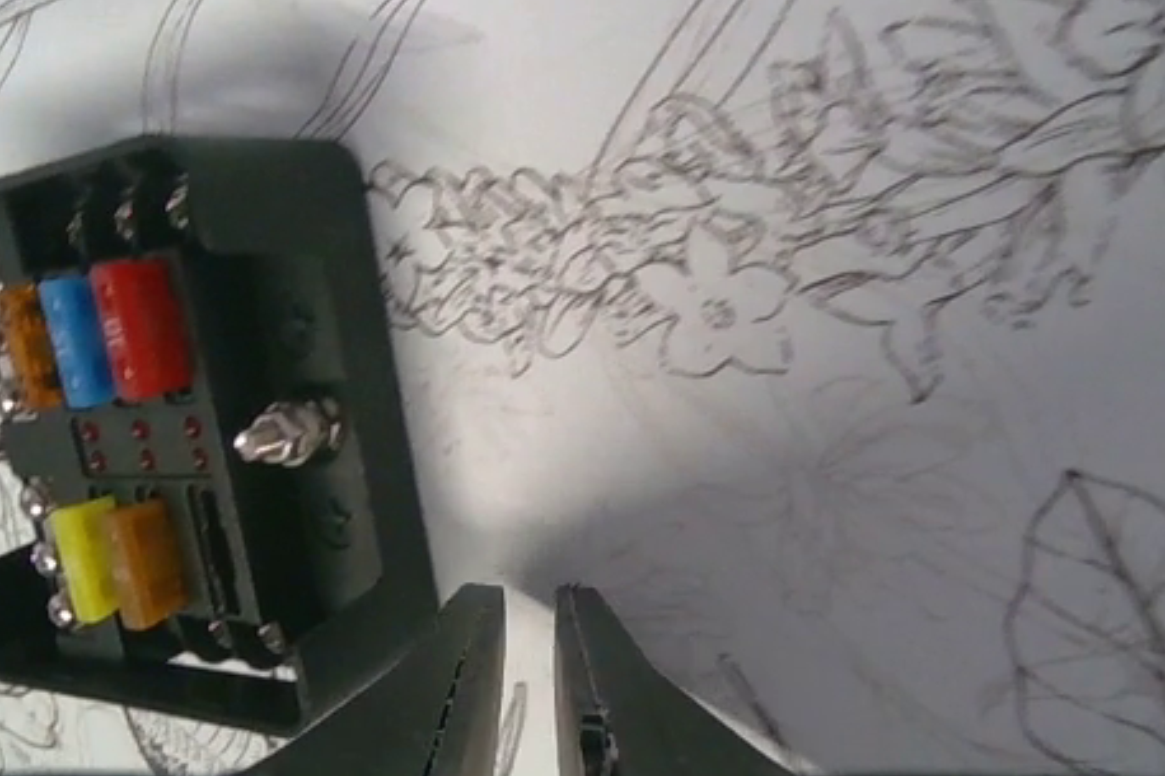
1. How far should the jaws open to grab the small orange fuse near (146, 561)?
10 millimeters
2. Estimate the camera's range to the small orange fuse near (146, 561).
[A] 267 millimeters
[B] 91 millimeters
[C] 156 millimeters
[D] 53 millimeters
[C] 156 millimeters
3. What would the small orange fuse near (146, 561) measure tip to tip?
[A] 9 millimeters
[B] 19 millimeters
[B] 19 millimeters
